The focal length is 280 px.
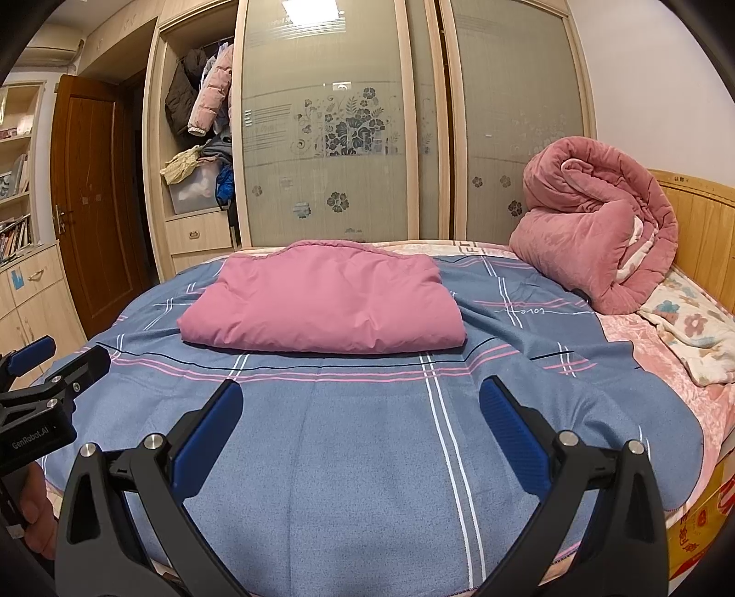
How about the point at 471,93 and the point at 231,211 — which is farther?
the point at 231,211

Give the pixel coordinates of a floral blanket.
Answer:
(693, 331)

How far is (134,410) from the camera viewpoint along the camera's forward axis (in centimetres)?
28.7

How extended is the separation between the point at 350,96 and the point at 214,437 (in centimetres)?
128.5

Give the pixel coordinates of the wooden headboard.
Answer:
(703, 228)

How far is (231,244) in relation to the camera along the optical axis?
1.302 metres

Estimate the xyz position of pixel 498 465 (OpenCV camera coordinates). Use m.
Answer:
(0.144, 0.179, 0.239)

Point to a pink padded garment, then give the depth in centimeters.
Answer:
(324, 303), 48.6 centimeters

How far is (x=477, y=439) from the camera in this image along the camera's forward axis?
27.9 centimetres

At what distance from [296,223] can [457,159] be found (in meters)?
0.774

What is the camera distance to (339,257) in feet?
2.084

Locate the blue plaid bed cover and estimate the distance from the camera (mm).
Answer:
[359, 449], 283 mm

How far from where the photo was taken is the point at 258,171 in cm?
111.6

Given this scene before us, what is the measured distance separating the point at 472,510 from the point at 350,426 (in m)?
0.175

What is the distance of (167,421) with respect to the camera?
28.5 centimetres

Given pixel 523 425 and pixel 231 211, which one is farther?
pixel 231 211

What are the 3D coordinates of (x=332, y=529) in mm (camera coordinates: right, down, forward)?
(-28, 208, 191)

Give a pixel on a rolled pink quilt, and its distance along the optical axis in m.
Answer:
[596, 228], 0.582 m

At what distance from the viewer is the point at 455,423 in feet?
1.011

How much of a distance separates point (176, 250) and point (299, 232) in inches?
30.06

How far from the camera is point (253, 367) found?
423 millimetres

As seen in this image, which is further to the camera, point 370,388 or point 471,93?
point 471,93
